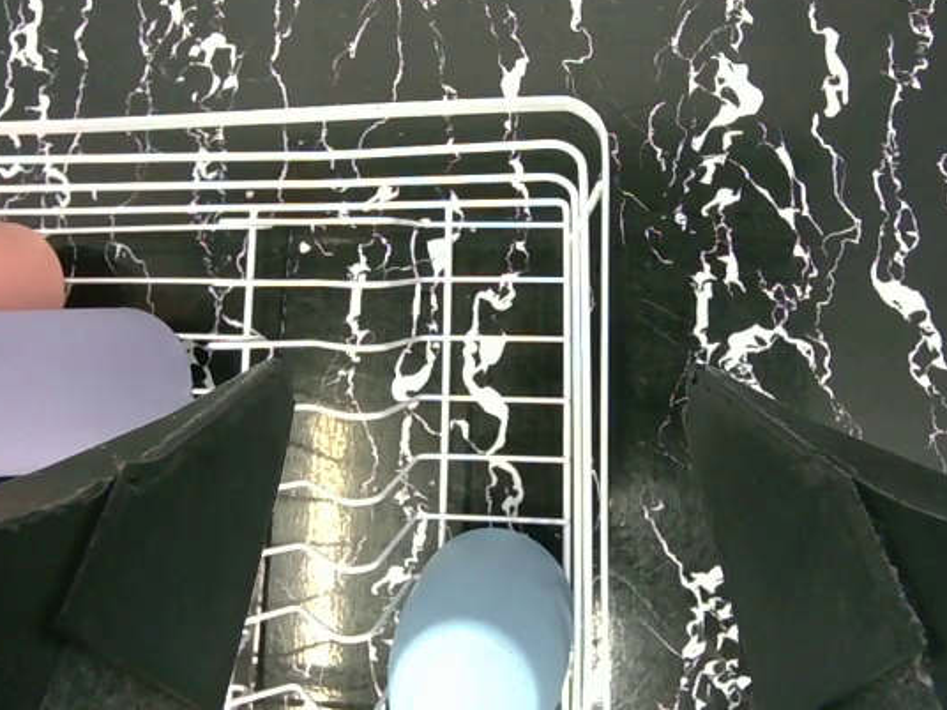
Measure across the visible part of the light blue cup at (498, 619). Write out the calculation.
Physical size ≈ 6.8 cm
Edges: (400, 619), (573, 619)
Size in the image = 573 - 400 = 173 px
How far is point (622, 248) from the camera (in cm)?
37.8
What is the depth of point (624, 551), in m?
0.353
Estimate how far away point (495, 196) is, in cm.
39.0
